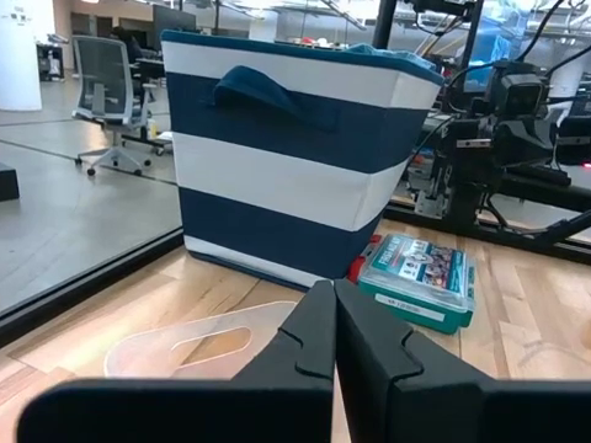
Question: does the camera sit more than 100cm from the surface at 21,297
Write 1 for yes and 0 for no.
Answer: 1

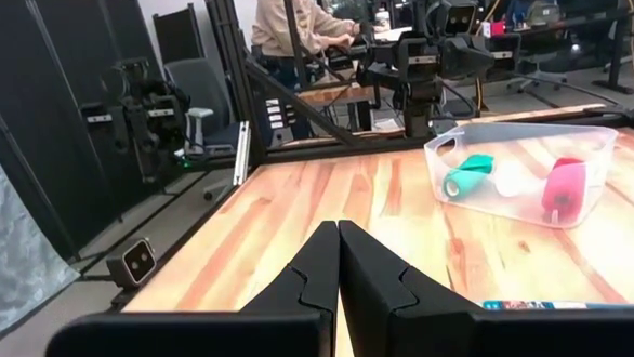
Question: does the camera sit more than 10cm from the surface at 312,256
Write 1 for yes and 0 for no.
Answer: 0

